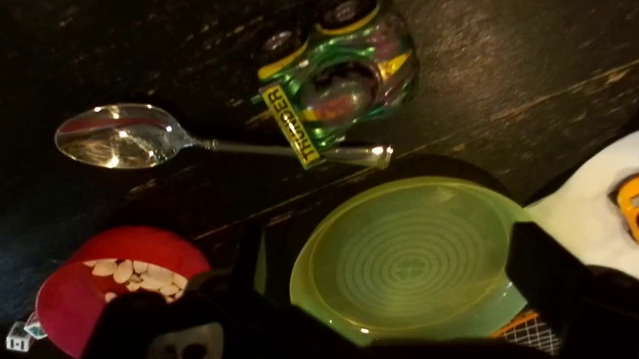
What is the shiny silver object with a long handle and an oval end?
A metal spoon
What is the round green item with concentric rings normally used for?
It is normally used for holding or serving food.
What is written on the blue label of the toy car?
The label on the toy car is yellow, not blue, and it reads "THUNDER".
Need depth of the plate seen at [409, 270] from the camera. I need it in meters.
About 0.343 m.
